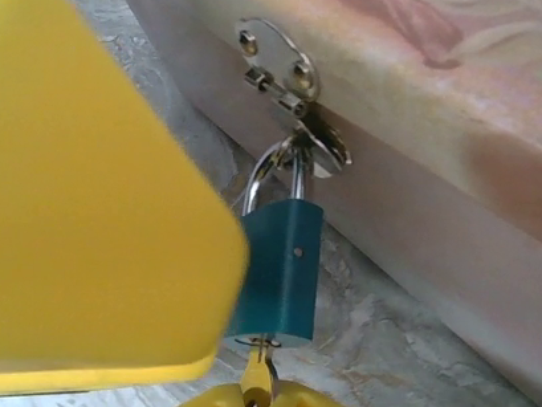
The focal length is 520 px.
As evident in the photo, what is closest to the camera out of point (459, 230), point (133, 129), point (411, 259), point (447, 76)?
point (133, 129)

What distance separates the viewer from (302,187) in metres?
0.10

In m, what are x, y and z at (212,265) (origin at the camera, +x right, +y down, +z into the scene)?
(-0.007, 0.007, 0.060)

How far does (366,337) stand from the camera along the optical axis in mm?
143

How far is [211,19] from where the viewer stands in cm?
10.6

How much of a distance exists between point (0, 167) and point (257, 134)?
0.12m

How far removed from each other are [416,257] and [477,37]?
0.06 m

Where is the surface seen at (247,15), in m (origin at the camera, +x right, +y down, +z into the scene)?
(-0.004, -0.032, 0.090)

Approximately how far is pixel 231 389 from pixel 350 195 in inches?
2.13

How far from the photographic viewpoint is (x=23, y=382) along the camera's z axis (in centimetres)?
8.0

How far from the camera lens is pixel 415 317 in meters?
0.14

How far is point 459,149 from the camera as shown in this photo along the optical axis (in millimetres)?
69

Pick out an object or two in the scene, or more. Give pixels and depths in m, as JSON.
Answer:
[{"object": "key", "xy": [257, 377], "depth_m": 0.090}]

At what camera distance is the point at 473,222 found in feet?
0.27

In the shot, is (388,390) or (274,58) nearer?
(274,58)

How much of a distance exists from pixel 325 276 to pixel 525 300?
0.07 meters

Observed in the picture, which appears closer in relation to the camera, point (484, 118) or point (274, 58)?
point (484, 118)

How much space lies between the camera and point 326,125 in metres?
0.10
